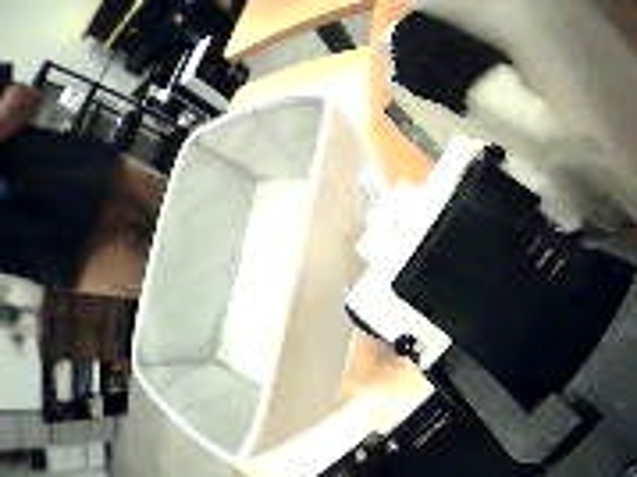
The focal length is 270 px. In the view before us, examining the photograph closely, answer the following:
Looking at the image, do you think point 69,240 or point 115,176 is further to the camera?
point 115,176

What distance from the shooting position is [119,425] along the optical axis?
1854 mm

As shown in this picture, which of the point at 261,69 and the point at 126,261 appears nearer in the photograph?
the point at 126,261

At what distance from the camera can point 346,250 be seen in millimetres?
280

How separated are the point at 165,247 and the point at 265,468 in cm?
37.0

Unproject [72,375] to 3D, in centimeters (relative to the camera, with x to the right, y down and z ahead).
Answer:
(-205.9, 110.3, 149.9)

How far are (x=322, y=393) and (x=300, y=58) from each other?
2.132 meters

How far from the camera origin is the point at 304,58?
1.774 metres

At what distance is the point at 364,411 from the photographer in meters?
0.288

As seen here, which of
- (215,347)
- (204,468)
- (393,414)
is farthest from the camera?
(204,468)

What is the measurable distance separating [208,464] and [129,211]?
1.668 metres

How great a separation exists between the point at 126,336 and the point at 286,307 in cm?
247.2

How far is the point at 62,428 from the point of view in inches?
52.24

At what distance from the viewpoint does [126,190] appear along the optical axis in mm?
572

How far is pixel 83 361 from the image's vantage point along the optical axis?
59.25 inches

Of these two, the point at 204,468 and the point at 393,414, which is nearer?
the point at 393,414

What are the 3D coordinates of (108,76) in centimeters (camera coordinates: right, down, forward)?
(-192.3, -166.4, 192.1)

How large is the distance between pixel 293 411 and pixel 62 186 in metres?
0.630

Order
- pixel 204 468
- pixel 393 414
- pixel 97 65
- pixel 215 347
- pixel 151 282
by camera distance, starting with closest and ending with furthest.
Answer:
pixel 393 414 < pixel 151 282 < pixel 215 347 < pixel 204 468 < pixel 97 65

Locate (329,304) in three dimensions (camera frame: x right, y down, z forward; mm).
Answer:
(11, 64, 258)

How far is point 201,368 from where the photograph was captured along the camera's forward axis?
353mm

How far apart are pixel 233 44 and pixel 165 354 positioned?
705 millimetres

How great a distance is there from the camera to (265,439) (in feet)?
0.621
